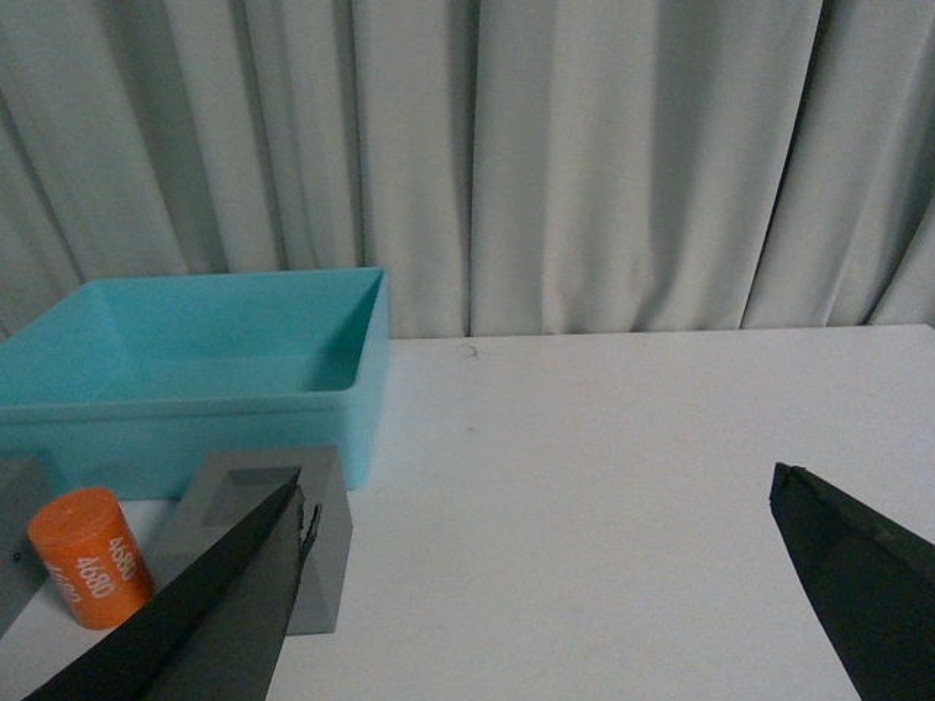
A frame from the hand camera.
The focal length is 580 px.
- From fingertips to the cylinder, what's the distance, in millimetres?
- 339 mm
